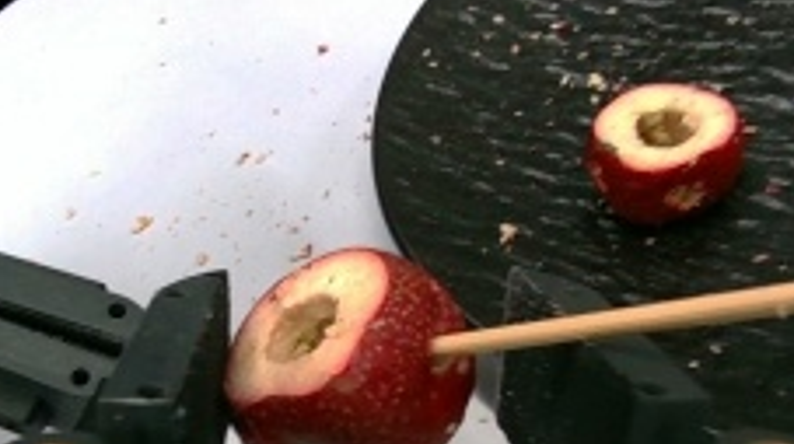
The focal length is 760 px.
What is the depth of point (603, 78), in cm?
19.3
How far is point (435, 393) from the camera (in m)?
0.08
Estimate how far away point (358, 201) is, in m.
0.22
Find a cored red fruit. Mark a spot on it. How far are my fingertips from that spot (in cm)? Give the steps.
Where the fingertips would meet: pixel (370, 337), depth: about 11.2 cm
Cored red fruit: pixel (341, 382), depth: about 8.2 cm
Forward = object depth - fingertip depth = 8.2 - 11.2 = -3.0 cm
Right of the fingertips: about -0.6 cm
Down from the fingertips: about 0.3 cm
Straight-line distance = sqrt(forward^2 + right^2 + down^2) = sqrt((-3.0)^2 + (-0.6)^2 + 0.3^2) = 3.1 cm
